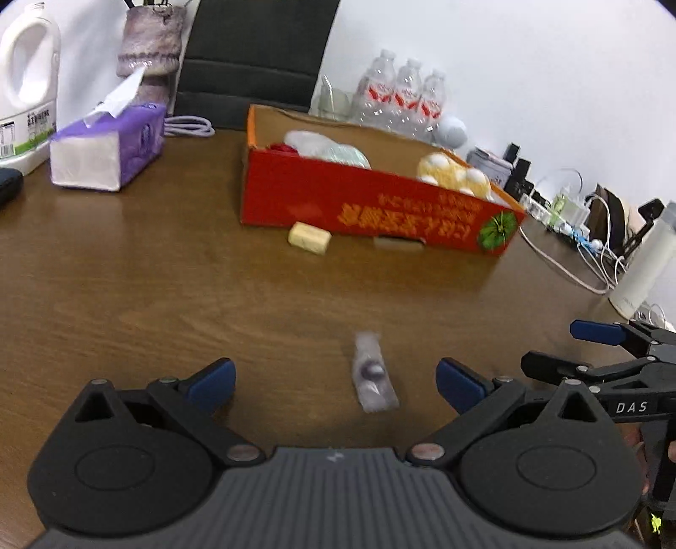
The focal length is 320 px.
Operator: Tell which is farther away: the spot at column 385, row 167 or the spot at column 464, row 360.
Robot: The spot at column 385, row 167.
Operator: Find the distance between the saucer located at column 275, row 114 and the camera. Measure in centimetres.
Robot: Not in view.
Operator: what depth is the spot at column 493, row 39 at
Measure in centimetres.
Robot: Approximately 51.5 cm.
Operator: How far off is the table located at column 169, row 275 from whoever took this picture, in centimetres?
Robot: Approximately 19.4 cm.
